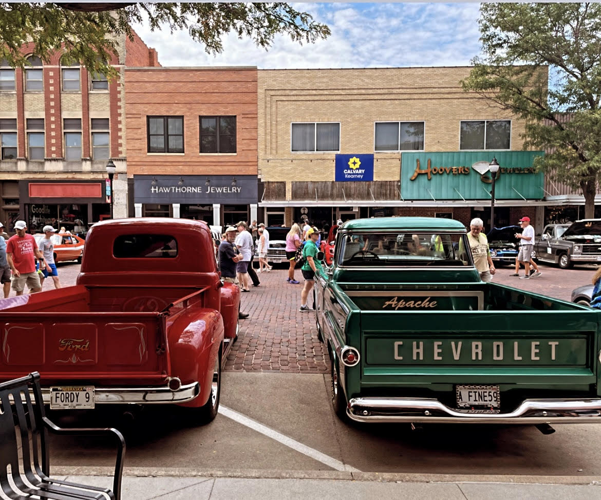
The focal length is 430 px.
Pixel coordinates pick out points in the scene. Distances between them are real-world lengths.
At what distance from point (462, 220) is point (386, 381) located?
2150cm

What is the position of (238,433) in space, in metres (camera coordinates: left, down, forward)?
(0.56, 1.66, 3.87)

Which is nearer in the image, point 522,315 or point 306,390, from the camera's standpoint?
point 522,315

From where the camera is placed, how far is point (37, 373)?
2.25 m

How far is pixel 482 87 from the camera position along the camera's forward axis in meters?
20.4

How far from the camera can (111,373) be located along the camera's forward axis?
335cm

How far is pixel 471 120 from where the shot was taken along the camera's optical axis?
22.5 m

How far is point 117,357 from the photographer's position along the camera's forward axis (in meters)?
3.37

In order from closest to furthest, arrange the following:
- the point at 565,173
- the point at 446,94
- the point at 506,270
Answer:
1. the point at 506,270
2. the point at 565,173
3. the point at 446,94

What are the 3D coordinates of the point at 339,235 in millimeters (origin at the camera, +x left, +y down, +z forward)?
(-536, -196, 5828)

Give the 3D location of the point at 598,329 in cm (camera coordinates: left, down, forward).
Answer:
(-224, 60, 321)

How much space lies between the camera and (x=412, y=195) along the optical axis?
22281 mm

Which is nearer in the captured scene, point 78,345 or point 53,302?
point 78,345

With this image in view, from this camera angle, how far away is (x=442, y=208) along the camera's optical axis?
22922mm

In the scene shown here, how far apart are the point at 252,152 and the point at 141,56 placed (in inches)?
481

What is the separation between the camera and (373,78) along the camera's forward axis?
22.6 m

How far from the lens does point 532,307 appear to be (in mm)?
4199

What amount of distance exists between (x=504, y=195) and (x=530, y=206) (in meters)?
1.84

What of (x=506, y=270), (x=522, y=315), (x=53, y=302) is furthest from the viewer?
(x=506, y=270)

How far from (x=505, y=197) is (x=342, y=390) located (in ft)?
69.8

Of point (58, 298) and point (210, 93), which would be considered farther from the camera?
point (210, 93)

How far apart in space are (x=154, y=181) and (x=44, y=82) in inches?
366

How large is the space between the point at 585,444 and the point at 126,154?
24797 millimetres
